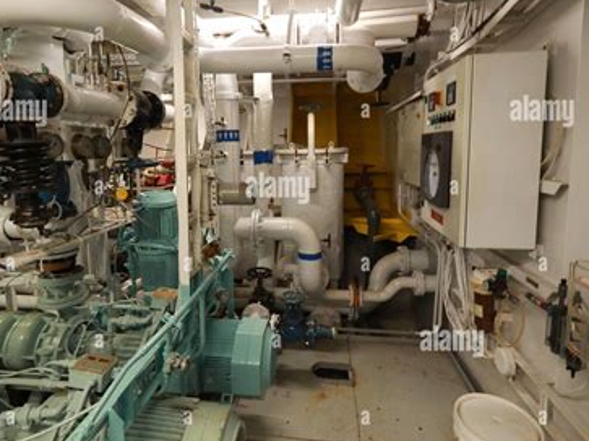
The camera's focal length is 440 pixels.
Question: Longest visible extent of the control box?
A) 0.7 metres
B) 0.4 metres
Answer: A

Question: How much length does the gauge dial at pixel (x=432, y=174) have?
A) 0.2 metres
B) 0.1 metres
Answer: A

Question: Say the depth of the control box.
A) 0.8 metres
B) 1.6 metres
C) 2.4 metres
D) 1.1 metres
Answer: B

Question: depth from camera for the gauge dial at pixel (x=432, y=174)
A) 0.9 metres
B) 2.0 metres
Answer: B

